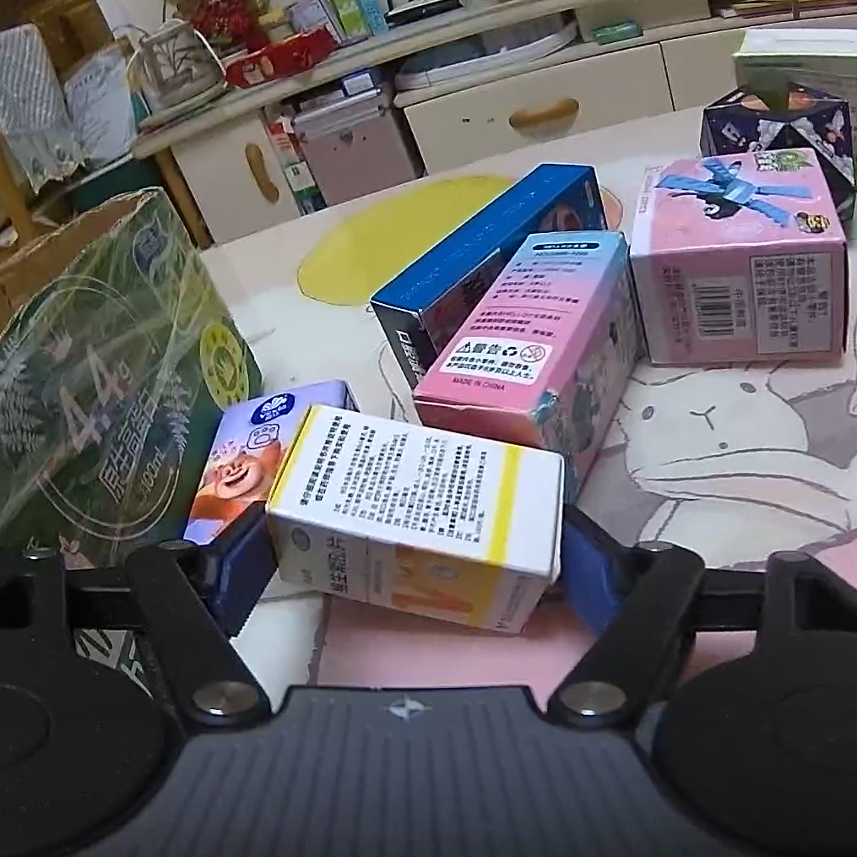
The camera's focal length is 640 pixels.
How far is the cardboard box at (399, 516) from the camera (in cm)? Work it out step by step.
True span ≈ 5.4 cm
Edges: (273, 490), (558, 549)
Apparent span = √((558 − 273)² + (549 − 490)²) = 291 px
Distance = focal length × true span / apparent span = 640 × 5.4 / 291 = 11.9 cm
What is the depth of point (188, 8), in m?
1.312
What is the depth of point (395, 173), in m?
1.224
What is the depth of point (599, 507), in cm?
14.7
